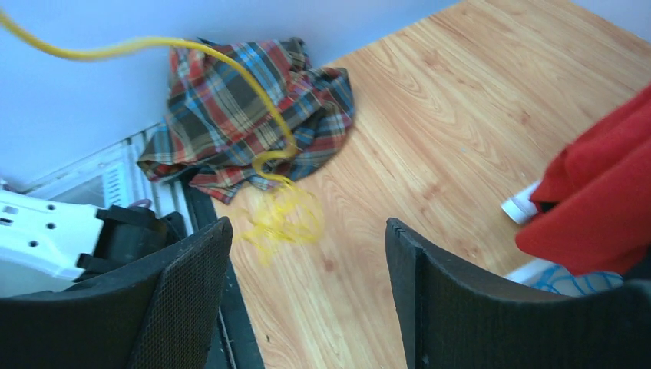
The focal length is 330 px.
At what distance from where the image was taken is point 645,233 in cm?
20.6

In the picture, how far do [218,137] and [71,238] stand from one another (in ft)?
0.731

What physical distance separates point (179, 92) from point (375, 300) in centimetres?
38.9

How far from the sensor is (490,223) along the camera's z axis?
1.332ft

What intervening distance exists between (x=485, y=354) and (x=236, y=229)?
0.436m

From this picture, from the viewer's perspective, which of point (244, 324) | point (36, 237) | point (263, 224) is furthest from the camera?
point (263, 224)

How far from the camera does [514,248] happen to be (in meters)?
0.385

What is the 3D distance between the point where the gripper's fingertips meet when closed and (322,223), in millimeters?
302

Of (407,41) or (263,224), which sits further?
(407,41)

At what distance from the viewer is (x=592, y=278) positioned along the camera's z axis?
0.346 m

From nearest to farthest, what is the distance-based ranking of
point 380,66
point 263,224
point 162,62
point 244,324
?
1. point 244,324
2. point 263,224
3. point 162,62
4. point 380,66

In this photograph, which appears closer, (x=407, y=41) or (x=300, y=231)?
(x=300, y=231)

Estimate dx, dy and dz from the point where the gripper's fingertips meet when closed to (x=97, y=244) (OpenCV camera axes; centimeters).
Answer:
(-20.7, 3.8, 16.0)

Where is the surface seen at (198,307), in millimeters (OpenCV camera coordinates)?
(-41, 41, 108)

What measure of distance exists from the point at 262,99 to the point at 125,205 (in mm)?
288

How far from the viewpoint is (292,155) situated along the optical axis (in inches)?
18.69

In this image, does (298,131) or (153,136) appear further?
(153,136)

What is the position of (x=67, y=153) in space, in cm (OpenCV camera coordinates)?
(-45.2, -5.2, 57.8)

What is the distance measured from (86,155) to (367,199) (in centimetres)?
52.0

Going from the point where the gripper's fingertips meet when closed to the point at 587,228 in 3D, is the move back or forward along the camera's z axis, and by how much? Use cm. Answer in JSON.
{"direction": "forward", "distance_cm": 7.0}

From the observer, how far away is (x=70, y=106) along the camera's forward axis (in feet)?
1.707

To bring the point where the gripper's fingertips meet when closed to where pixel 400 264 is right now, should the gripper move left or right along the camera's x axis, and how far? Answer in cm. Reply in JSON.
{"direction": "right", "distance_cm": 3.5}

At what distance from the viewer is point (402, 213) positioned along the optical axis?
43.5 centimetres

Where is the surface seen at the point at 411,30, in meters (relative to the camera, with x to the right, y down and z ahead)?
(0.169, -0.287, 0.620)

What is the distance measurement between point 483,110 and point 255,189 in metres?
0.364

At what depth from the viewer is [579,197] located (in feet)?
0.688

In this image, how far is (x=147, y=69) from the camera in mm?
529
